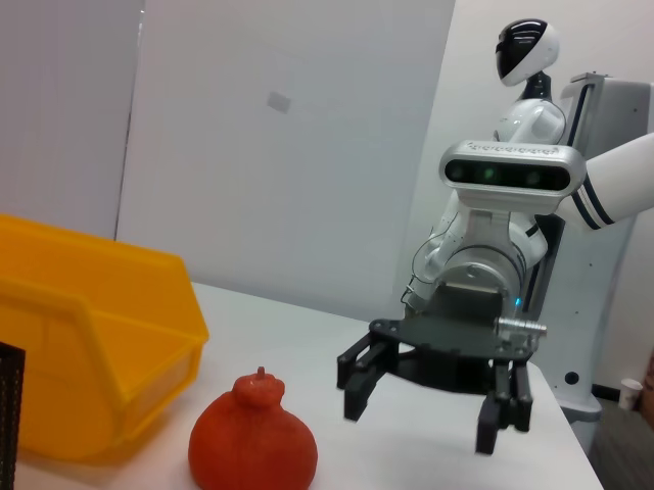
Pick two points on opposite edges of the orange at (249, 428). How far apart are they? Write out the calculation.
Actual size: about 7.7 cm
Opposite edges: (193, 428), (309, 428)
Size in the image = 309 - 193 = 116 px
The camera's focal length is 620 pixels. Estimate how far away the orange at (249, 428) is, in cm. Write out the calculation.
Depth = focal length * actual size / size in the image = 620 * 7.7 / 116 = 41.2 cm
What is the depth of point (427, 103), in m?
0.835
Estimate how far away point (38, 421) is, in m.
0.410
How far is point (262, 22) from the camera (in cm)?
82.8
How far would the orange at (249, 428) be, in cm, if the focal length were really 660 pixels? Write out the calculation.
Depth = focal length * actual size / size in the image = 660 * 7.7 / 116 = 43.8 cm
